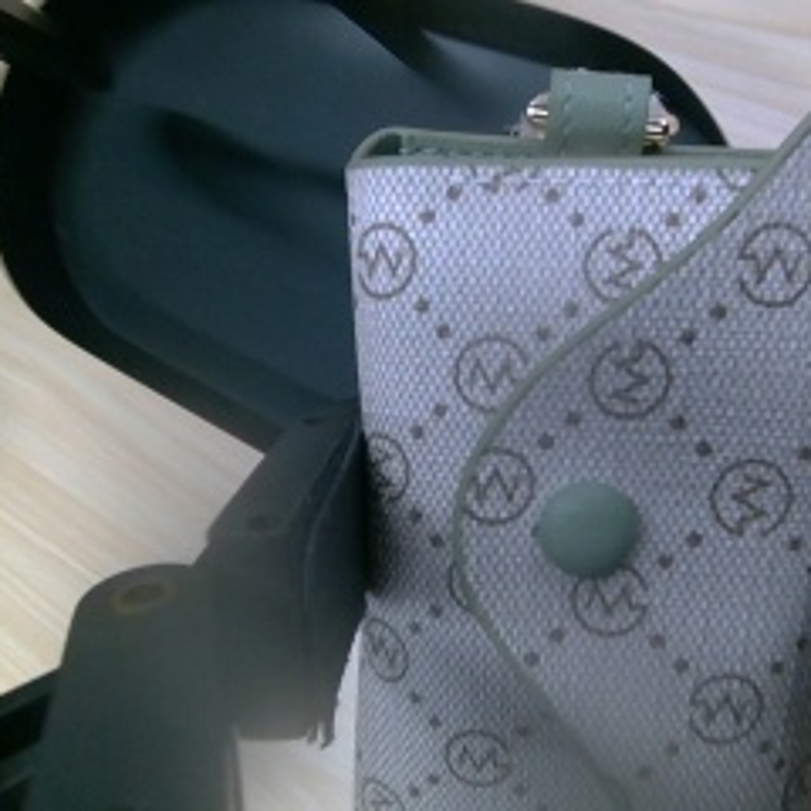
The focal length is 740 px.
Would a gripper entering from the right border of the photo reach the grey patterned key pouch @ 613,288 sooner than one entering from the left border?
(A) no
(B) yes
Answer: B
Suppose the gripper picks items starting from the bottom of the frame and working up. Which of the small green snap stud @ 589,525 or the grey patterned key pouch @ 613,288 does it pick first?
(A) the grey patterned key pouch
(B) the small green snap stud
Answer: B
